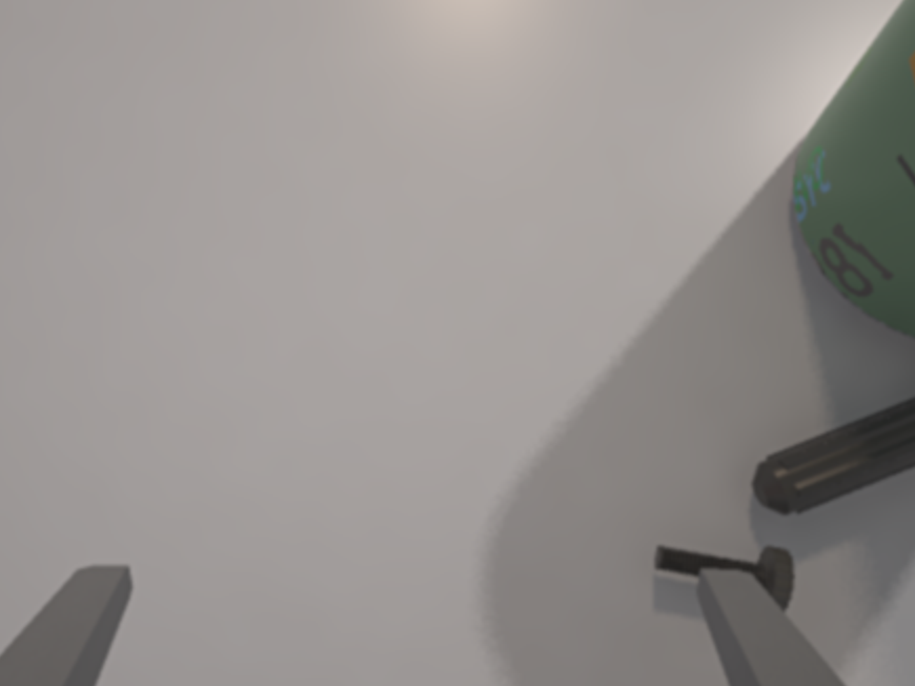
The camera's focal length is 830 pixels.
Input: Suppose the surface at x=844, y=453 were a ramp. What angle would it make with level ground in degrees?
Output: 8
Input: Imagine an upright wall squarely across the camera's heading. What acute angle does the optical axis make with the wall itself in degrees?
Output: 17
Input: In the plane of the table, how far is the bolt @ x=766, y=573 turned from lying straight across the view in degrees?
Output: 10
